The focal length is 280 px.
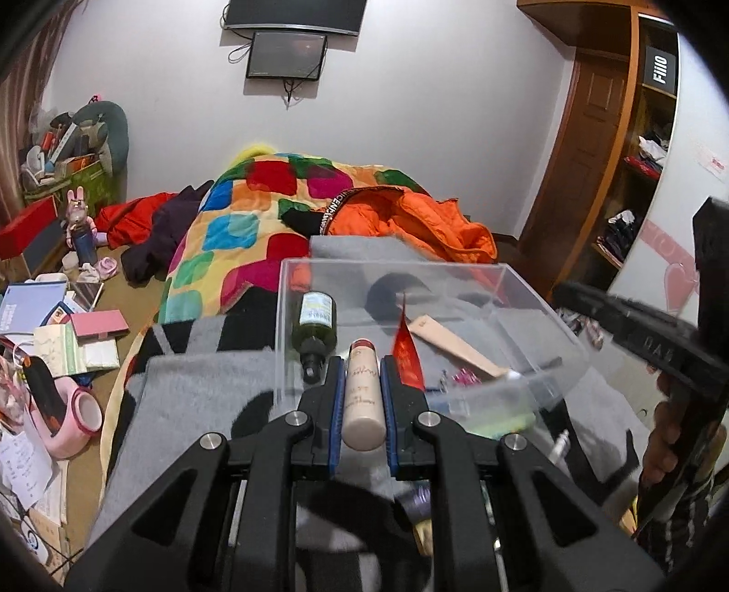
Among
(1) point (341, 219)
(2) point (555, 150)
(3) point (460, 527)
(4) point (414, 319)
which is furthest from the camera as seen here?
(2) point (555, 150)

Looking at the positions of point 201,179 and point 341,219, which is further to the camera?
point 201,179

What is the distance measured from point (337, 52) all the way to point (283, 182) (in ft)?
3.595

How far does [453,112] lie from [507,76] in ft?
1.893

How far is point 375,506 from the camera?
14.7 cm

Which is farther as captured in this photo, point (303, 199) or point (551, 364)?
point (303, 199)

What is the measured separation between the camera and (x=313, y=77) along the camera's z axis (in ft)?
3.731

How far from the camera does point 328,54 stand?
1.115 m

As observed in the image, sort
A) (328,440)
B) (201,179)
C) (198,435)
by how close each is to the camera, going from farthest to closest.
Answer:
(201,179) → (198,435) → (328,440)

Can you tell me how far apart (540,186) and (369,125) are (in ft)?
5.102

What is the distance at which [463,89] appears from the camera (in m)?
1.393

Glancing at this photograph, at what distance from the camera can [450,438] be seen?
68 mm

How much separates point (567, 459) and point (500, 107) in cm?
216.3

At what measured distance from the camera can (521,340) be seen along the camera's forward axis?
0.282 metres

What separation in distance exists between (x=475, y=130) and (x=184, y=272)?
1.958 meters

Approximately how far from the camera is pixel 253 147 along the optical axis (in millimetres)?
1373

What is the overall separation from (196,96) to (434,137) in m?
1.493

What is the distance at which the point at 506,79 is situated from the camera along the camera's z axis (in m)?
1.360

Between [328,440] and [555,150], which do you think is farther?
[555,150]

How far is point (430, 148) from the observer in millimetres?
1654

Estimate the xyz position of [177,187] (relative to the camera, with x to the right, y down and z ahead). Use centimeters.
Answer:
(-114.8, -66.3, 134.9)

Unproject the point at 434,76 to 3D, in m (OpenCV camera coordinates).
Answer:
(0.431, -1.358, 1.311)

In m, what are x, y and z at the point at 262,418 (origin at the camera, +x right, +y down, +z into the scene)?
(-0.078, 0.093, 0.191)
